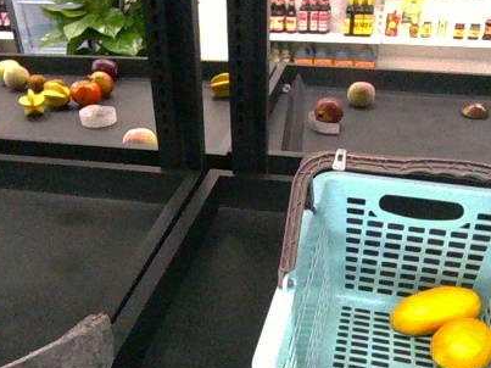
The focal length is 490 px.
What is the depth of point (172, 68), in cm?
87.7
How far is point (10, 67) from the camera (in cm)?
162.6
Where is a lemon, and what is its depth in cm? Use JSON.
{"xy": [466, 340], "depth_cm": 57.5}
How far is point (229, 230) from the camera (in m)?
0.895
